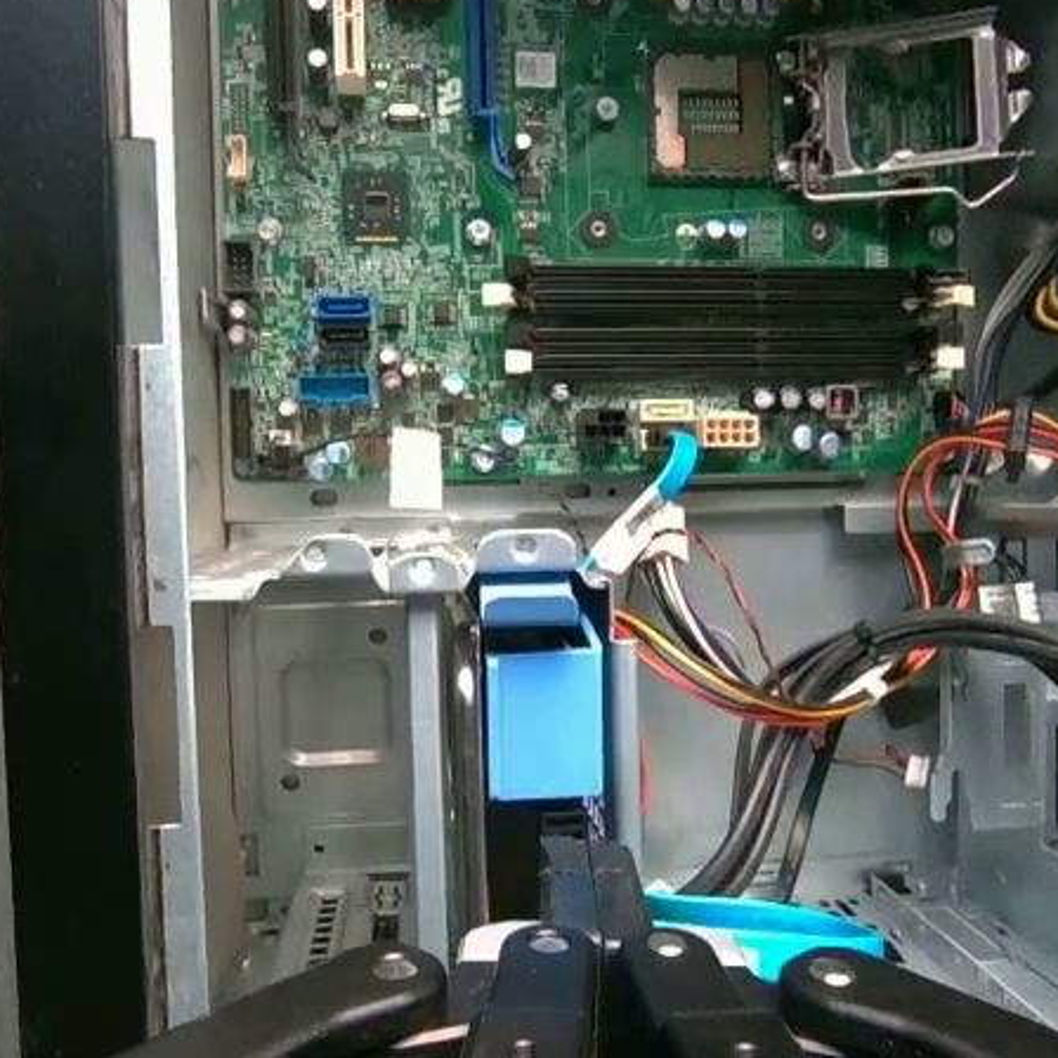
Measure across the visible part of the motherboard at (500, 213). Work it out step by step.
Actual size ≈ 24.9 cm
Endpoints: (220, 213), (955, 213)
Apparent size = 955 - 220 = 735 px
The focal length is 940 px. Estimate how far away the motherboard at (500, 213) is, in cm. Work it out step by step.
Distance from the camera = focal length * actual size / apparent size = 940 * 24.9 / 735 = 31.8 cm
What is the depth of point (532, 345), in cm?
30.4
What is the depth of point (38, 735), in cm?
14.4
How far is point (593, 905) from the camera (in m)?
0.141
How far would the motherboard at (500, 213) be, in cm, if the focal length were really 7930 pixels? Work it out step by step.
Distance from the camera = focal length * actual size / apparent size = 7930 * 24.9 / 735 = 268.6 cm
